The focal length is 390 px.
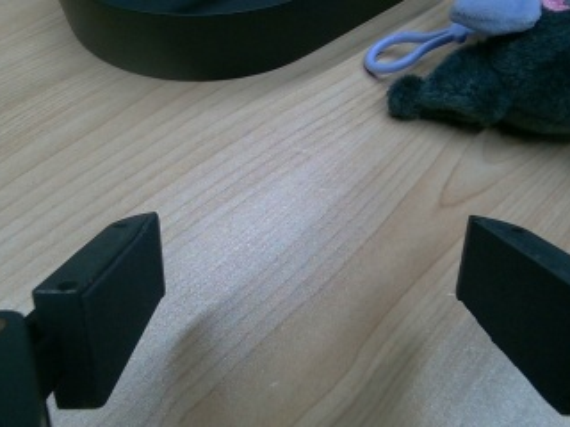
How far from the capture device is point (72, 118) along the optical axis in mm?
158

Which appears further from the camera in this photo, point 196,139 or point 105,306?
point 196,139

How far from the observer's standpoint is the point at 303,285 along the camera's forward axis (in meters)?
0.122

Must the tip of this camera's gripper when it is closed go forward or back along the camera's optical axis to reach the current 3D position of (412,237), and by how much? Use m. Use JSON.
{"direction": "forward", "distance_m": 0.019}

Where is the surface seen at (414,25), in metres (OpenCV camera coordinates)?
(0.067, -0.098, 0.202)

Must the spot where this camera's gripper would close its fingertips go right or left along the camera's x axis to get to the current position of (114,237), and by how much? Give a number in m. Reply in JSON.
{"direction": "left", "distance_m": 0.041}

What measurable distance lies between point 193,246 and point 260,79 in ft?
0.288

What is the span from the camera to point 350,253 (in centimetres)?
12.9

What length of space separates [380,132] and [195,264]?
0.299 feet

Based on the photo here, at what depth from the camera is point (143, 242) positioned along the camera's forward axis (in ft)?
0.271

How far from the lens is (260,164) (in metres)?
0.148

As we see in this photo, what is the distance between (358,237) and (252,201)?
39 millimetres

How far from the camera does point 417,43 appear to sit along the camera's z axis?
0.193 metres

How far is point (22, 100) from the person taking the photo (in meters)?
0.162

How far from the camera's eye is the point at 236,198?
139mm

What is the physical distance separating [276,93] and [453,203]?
8.6cm

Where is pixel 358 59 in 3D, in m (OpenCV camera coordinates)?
(0.035, -0.073, 0.185)

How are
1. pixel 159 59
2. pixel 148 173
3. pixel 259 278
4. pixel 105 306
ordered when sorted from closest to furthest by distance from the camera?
pixel 105 306 < pixel 259 278 < pixel 148 173 < pixel 159 59

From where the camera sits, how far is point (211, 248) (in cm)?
12.8

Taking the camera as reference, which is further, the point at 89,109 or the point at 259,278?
the point at 89,109

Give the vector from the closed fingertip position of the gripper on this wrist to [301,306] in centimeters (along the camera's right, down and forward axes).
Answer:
(-0.1, 2.1, 0.5)

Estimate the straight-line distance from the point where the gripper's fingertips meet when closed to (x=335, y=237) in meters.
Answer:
0.021

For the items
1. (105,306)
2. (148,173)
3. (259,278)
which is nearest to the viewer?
(105,306)

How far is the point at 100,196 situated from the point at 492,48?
15.4cm

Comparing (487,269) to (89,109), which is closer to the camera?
(487,269)

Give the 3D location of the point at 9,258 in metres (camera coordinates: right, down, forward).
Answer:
(-0.090, 0.015, 0.123)

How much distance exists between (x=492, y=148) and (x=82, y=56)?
0.613ft
